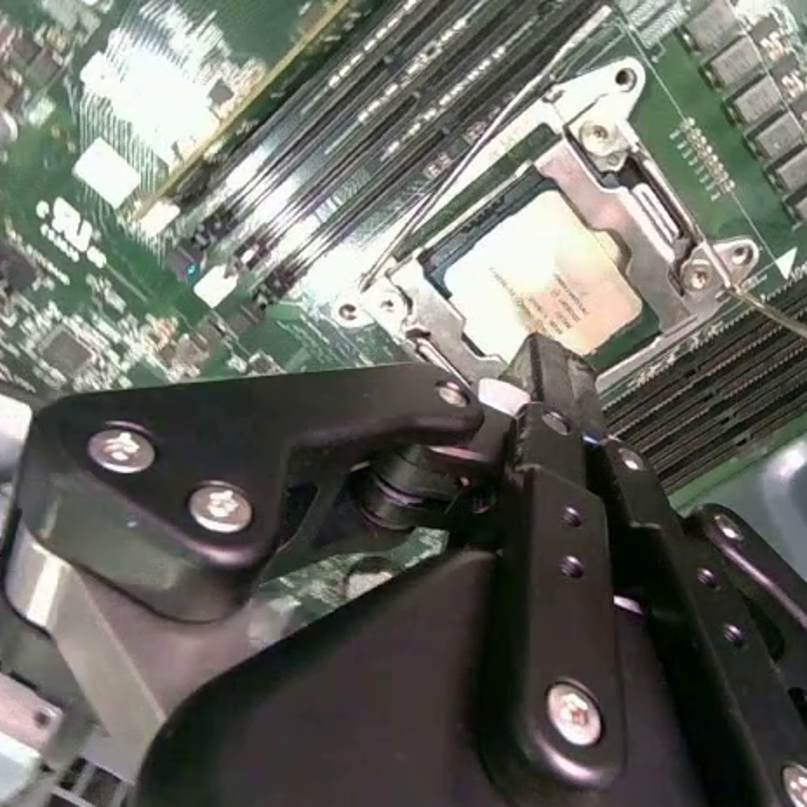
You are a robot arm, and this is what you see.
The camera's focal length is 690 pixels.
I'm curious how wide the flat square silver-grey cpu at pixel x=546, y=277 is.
Maybe 4.6 cm.
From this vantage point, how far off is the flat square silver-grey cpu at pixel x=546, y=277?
Approximately 18.5 cm.
